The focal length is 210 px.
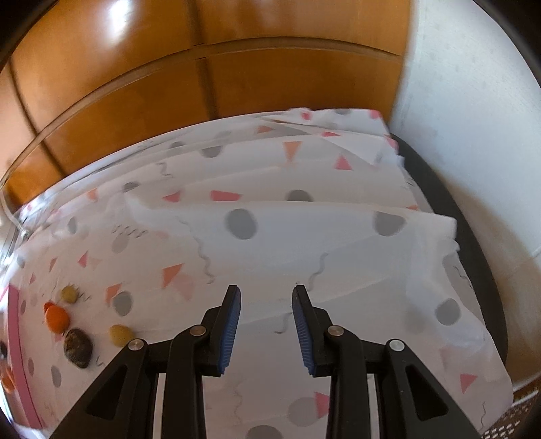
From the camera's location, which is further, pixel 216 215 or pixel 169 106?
pixel 169 106

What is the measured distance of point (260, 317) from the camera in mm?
175

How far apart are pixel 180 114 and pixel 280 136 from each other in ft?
0.605

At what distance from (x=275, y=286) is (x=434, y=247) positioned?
15.9 centimetres

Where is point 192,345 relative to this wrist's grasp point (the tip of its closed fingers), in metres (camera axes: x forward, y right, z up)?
(-0.063, -0.029, -0.004)

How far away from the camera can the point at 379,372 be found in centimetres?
6.0

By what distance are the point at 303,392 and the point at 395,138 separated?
0.471m

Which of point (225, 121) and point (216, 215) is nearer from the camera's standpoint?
point (216, 215)

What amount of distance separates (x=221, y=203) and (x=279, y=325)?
5.02 inches

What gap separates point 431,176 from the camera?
27.5 centimetres

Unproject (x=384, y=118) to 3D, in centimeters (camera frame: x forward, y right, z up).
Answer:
(36.7, 27.2, 27.1)

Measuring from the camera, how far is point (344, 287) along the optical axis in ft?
0.593

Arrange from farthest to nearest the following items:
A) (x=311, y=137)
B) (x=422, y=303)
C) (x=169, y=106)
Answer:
(x=169, y=106) > (x=311, y=137) > (x=422, y=303)

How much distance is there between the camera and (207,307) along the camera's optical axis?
0.181m

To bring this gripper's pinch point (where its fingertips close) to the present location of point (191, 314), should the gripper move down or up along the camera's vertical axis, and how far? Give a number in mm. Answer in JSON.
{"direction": "down", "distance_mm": 38}

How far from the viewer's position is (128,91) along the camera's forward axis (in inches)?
8.96

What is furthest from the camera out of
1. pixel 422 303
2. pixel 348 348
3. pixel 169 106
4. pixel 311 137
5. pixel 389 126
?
pixel 389 126

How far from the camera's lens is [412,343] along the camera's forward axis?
0.476 feet

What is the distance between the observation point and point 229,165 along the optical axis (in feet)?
0.834

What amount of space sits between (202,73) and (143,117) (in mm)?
131

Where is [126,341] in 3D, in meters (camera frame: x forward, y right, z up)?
(0.149, -0.135, -0.102)

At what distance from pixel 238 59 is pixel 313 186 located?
0.239m

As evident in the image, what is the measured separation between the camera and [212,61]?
0.232 meters

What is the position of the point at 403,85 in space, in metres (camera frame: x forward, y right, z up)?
(0.287, 0.298, 0.327)

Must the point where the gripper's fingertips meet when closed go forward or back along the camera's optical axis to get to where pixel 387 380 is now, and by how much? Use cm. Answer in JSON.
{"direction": "back", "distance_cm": 7.7}

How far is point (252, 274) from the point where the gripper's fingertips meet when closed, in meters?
0.068

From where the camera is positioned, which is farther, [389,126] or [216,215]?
[389,126]
